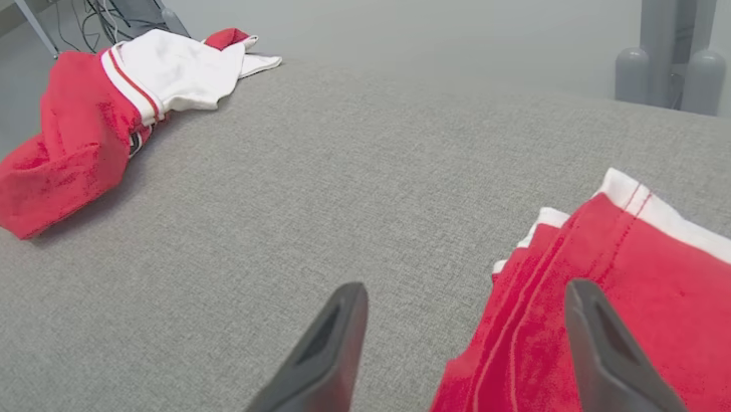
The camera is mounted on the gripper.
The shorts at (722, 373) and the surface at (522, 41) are 0.520 m apart.
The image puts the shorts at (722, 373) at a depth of 0.132 m.
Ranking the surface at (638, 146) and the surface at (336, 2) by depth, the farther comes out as the surface at (336, 2).
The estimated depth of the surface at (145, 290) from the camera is 0.286 m.
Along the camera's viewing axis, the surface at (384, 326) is 0.215 m out.
